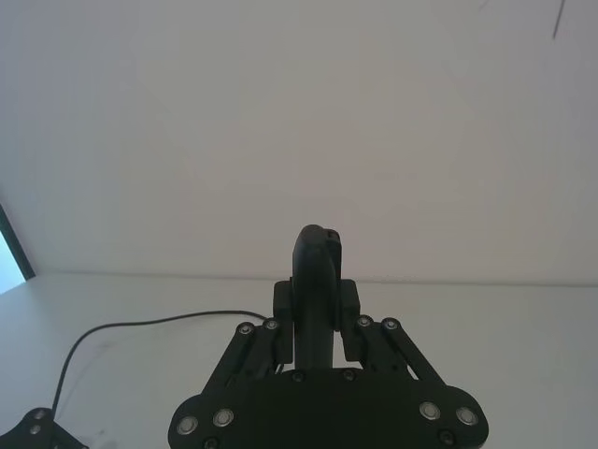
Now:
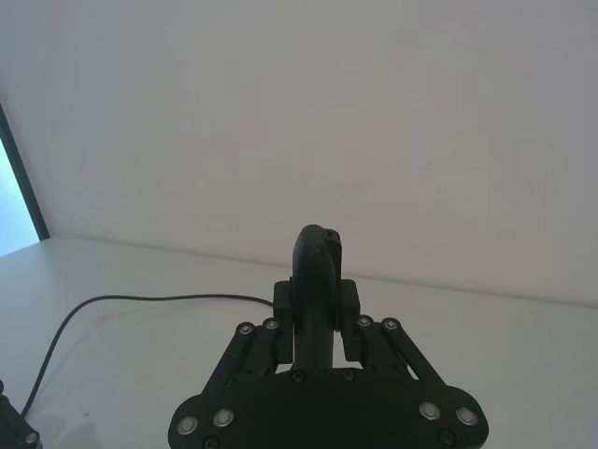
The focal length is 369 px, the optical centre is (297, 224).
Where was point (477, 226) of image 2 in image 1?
[431, 225]
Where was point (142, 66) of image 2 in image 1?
[117, 110]
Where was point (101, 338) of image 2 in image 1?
[106, 363]
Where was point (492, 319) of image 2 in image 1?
[451, 304]
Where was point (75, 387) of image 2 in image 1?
[90, 410]
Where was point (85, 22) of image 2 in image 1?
[58, 74]
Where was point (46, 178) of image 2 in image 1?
[28, 219]
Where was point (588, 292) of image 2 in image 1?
[528, 271]
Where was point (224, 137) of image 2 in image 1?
[200, 168]
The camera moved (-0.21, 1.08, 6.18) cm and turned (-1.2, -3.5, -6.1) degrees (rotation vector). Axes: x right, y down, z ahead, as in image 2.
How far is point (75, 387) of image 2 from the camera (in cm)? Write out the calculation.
Match in image 1: (90, 410)
Lens distortion: small
With the camera's turn undone = (90, 410) rotated by (1.2, 3.5, 6.1) degrees = (103, 374)
Parallax in x = 103 - 75 = 28 px
Pixels from centre = 103 - 297 = -194 px
Depth = (focal length × move right - pixels from centre × move ahead) / parallax = (369 × (-0.21) - (-194) × 6.18) / 28 = (-77.49 - (-1198.92)) / 28 = 1121.43 / 28 = 40.1 cm
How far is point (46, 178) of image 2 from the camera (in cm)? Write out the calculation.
Match in image 1: (28, 219)
Lens distortion: small
With the camera's turn undone = (28, 219) rotated by (1.2, 3.5, 6.1) degrees = (63, 185)
Parallax in x = 63 - 46 = 17 px
Pixels from centre = 63 - 297 = -234 px
Depth = (focal length × move right - pixels from centre × move ahead) / parallax = (369 × (-0.21) - (-234) × 6.18) / 17 = (-77.49 - (-1446.12)) / 17 = 1368.63 / 17 = 80.5 cm
